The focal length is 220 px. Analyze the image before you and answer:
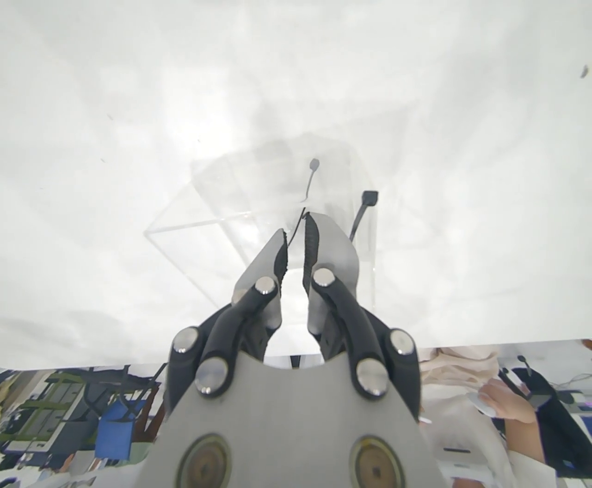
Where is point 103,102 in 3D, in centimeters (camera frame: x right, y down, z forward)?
(-8.5, -5.6, 8.8)

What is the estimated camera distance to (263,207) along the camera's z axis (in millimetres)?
126

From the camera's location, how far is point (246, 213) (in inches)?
5.08

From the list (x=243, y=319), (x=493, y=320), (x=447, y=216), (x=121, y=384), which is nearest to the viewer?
(x=243, y=319)

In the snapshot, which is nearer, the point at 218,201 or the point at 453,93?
the point at 453,93

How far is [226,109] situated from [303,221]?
72 mm

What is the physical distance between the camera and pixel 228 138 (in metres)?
0.098

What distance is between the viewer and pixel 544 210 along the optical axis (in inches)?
4.89

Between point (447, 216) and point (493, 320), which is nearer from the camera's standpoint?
point (447, 216)

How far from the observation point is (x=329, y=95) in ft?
0.282

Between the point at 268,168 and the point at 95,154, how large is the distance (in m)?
0.088

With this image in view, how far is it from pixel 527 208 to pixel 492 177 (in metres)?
0.038

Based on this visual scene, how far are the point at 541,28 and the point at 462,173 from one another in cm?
5.6

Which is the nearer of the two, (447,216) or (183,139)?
(183,139)

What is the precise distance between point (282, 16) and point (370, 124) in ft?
0.167

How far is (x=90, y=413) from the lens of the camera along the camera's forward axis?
6.669 feet

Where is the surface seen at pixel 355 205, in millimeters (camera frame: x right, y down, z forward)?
(33, -16, 124)

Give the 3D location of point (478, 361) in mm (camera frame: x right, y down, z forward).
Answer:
(699, 508, 817)

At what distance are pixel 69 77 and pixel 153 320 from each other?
0.784 ft

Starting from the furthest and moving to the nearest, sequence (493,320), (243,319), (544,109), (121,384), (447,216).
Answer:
(121,384), (493,320), (447,216), (544,109), (243,319)

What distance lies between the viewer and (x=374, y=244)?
0.146 metres

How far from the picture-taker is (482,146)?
100 mm

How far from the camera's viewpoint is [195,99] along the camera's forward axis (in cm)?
8.7
